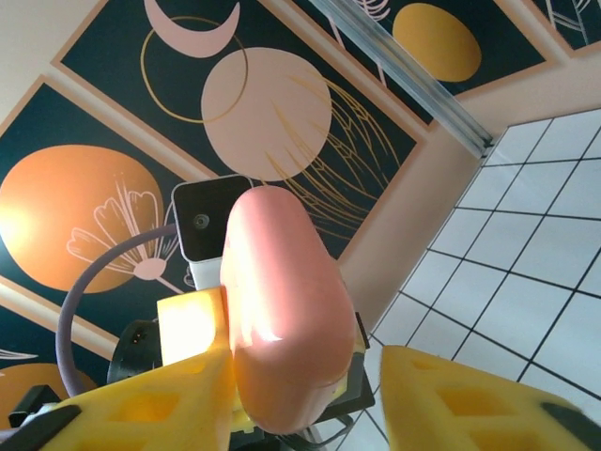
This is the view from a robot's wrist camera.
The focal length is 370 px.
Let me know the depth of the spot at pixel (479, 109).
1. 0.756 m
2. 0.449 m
1
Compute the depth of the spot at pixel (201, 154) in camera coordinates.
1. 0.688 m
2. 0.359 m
1
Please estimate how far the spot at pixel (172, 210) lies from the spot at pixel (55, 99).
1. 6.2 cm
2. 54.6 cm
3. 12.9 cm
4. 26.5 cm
4
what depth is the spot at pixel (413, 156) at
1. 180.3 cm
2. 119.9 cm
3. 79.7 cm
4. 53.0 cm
3
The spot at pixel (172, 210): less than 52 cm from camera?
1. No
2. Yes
1
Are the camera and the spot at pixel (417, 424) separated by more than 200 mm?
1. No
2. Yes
1
